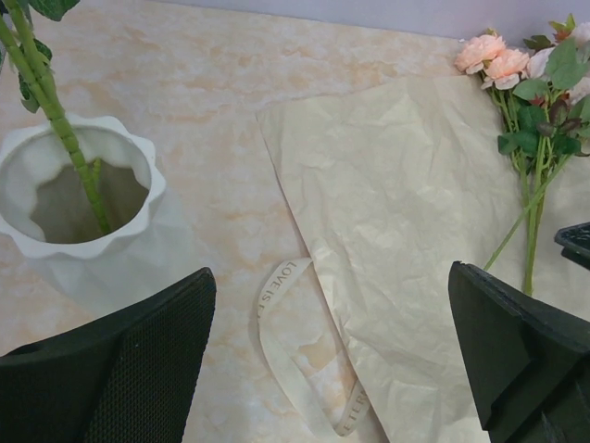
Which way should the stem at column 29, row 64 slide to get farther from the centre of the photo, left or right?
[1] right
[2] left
2
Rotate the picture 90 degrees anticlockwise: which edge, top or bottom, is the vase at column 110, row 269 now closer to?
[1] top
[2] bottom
2
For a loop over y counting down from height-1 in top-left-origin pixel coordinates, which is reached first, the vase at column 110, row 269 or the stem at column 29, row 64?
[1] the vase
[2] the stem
1
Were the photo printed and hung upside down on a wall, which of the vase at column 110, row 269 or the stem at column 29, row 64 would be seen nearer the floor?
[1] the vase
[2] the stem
2
